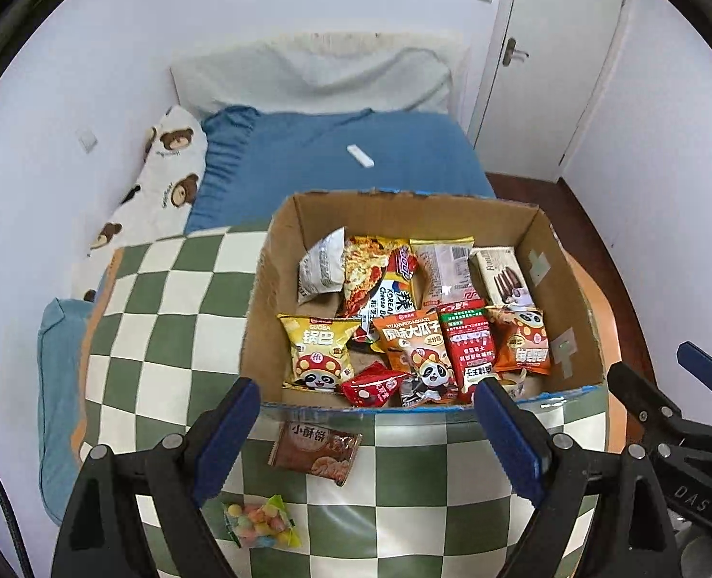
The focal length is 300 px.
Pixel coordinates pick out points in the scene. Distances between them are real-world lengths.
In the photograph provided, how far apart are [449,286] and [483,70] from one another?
1527 mm

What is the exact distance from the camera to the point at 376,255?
14.07 inches

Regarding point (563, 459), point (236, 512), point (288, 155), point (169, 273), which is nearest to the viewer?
point (563, 459)

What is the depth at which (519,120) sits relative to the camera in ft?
4.50

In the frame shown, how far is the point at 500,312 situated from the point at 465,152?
1.08m

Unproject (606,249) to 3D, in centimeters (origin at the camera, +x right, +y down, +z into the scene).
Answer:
(167.0, -27.7, 142.6)

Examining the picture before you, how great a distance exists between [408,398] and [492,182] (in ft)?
5.95

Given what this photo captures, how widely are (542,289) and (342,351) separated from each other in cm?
26.7

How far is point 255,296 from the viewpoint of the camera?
252 millimetres

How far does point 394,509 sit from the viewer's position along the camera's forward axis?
0.24 m

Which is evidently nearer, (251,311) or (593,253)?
(251,311)

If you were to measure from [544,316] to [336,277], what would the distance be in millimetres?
267

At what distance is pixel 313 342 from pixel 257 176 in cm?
95.0

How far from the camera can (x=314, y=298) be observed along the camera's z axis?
360mm

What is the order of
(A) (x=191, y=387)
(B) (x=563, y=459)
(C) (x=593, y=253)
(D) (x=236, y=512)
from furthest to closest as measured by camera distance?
(C) (x=593, y=253) → (A) (x=191, y=387) → (D) (x=236, y=512) → (B) (x=563, y=459)

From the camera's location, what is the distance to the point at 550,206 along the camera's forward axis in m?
1.59

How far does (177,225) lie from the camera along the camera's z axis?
873mm

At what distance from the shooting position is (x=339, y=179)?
102.4 centimetres

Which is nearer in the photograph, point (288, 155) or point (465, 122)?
point (288, 155)

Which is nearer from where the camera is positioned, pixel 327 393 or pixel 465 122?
pixel 327 393

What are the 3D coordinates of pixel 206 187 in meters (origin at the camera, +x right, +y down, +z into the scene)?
(-0.580, -0.392, 0.986)

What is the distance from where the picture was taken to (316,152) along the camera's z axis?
1107 millimetres

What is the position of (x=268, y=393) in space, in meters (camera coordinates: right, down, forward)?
(-0.082, 0.097, 0.254)
